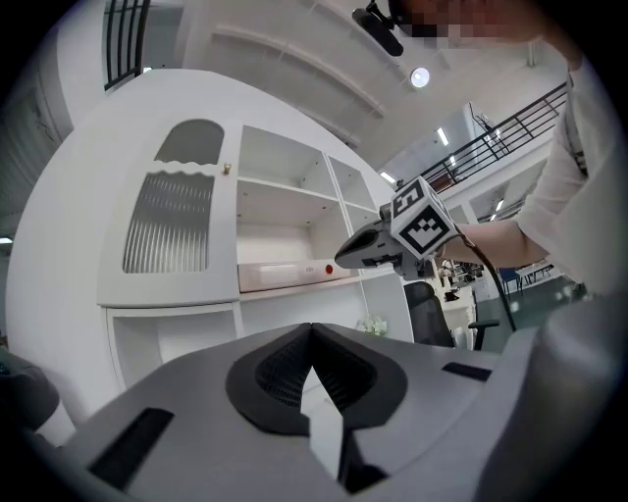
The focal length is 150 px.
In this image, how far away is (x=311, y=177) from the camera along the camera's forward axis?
0.709 metres

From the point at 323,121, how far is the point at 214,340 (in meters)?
5.228

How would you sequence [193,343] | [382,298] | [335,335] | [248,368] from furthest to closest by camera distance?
1. [382,298]
2. [193,343]
3. [335,335]
4. [248,368]

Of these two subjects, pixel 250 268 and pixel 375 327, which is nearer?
pixel 250 268

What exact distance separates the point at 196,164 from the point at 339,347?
455 mm

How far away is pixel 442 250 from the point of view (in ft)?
0.666

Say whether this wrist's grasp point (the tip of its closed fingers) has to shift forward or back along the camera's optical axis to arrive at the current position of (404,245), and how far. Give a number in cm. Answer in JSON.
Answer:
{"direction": "forward", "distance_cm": 6.5}

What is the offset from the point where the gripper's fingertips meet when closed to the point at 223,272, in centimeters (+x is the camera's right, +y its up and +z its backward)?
(-18.0, 1.4, -14.5)

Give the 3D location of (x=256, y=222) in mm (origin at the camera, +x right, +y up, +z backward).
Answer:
(-230, 119, -566)

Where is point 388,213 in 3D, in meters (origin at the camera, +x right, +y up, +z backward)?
(0.113, 0.059, -0.208)

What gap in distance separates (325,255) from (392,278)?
0.357 metres

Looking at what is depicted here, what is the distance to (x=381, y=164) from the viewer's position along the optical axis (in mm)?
4310

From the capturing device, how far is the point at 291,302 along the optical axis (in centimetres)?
55.9

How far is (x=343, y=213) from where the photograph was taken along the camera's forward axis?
0.550 meters

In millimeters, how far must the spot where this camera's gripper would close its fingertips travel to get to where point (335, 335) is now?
24

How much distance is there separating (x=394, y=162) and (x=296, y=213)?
562.1 cm

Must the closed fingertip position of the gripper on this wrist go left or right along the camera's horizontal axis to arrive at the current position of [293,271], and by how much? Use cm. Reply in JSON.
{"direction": "left", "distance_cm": 5.4}

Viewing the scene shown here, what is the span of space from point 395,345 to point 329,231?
56.1cm

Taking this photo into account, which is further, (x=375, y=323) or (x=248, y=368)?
(x=375, y=323)

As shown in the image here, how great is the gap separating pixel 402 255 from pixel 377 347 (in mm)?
171

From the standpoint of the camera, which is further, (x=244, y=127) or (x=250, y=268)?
(x=244, y=127)

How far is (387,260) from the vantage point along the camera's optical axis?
22.7cm

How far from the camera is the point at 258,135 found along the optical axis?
48.0 cm

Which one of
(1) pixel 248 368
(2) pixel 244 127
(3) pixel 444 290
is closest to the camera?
(1) pixel 248 368

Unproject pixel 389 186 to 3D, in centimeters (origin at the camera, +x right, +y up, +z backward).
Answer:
(100.5, 87.0, -176.8)

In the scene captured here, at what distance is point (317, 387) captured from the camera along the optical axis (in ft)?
1.516

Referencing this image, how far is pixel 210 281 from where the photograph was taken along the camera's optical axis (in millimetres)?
237
